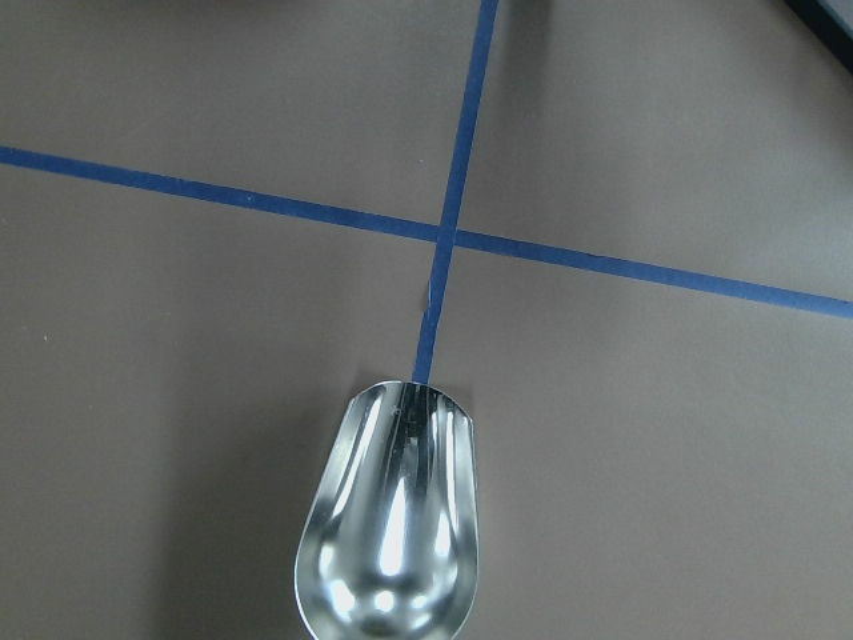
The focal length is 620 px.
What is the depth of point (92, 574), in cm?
35.7
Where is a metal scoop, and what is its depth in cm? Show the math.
Pixel: (387, 556)
Opposite edges: (311, 510), (475, 510)
Apparent span = 475 - 311 = 164 px
Real span ~ 9.1 cm
Distance from the camera = focal length * real span / apparent span = 620 * 9.1 / 164 = 34.4 cm
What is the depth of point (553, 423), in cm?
36.7
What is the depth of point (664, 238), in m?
0.37
